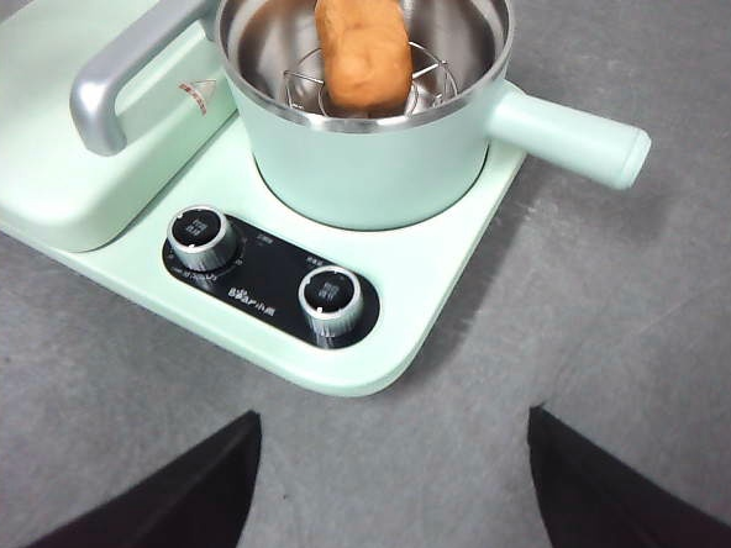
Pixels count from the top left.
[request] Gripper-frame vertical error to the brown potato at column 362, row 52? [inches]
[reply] 3.3 inches up.
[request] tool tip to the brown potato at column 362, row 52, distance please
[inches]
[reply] About 9.3 inches.
